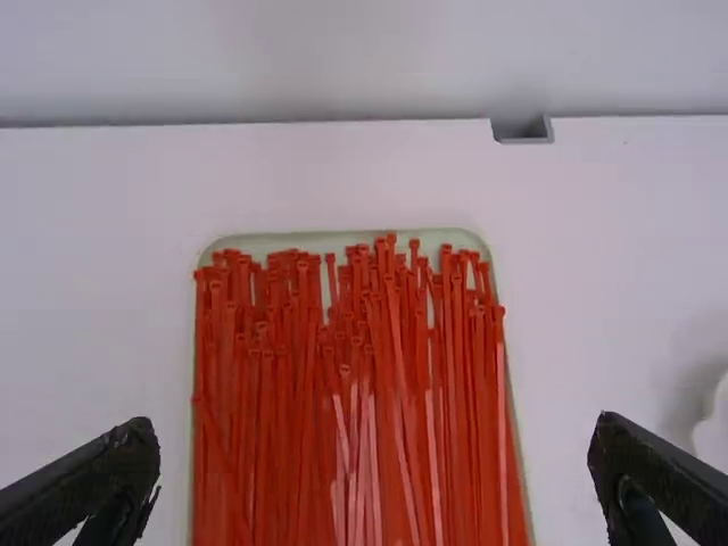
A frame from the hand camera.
Estimate how far from the lens the pale green tray at (x=341, y=237) is. Measure in cm. Roughly is fine. Just the number. 41
Along the camera's viewing axis, how much farther is the point at (x=708, y=250) than the point at (x=345, y=515), in cm? Roughly is fine. Just the number. 11
Distance of the point at (x=311, y=182) from the lens, in cm? Roughly is fine. Just the number. 43
Work out which of the point at (x=183, y=243) and the point at (x=482, y=524) is closer to the camera. point at (x=482, y=524)
I'd like to know the distance between the point at (x=311, y=182) and the pale green tray at (x=341, y=237). Measure in cm. Roughly is fine. Just the number. 7
